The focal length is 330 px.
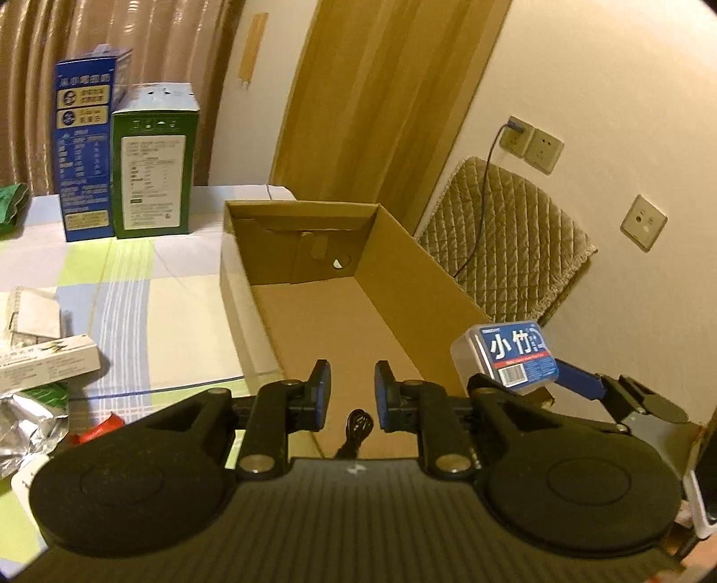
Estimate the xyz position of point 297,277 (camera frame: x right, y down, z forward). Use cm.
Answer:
(-8.1, -1.2, 46.5)

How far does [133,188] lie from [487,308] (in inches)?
29.58

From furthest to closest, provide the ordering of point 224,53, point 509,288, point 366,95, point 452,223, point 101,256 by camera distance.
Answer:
point 224,53 → point 452,223 → point 509,288 → point 366,95 → point 101,256

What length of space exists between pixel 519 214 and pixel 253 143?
675mm

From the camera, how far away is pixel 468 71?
0.711m

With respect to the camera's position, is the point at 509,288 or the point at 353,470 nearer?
the point at 353,470

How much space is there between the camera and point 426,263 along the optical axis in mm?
381

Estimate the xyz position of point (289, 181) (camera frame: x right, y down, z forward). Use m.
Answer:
(-0.148, -0.233, 0.710)

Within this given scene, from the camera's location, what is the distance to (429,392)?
0.310 ft

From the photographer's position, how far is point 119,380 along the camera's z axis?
0.270m

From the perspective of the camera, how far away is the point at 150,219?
43.0 cm

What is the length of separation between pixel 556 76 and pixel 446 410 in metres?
0.851

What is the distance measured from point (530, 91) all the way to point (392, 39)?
14.24 inches

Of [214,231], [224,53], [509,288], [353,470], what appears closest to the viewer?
[353,470]

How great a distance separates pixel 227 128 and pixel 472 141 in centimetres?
81.7

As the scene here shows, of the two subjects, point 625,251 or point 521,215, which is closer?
point 625,251

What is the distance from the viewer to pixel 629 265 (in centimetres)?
51.8

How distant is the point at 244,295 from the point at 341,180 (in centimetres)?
58.0

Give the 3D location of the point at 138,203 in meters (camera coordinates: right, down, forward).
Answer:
(-0.317, -0.121, 0.404)

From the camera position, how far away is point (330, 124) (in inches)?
26.00

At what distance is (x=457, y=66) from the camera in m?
0.687

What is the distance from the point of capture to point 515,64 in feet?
2.138

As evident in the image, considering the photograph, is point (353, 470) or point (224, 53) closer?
point (353, 470)
